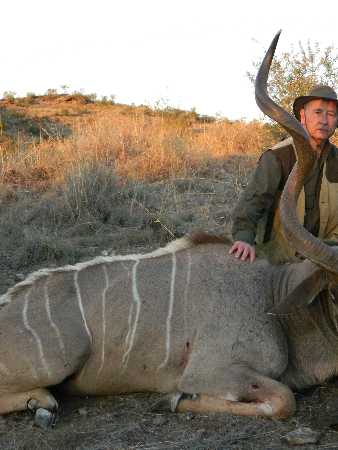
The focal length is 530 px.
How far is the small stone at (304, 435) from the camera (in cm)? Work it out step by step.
Opposite edges: (284, 437), (319, 434)
True size ≈ 18.2 cm
Apparent size = √((319 − 284)² + (437 − 434)²) = 35 px
Depth = focal length × true size / apparent size = 530 × 18.2 / 35 = 275.6 cm
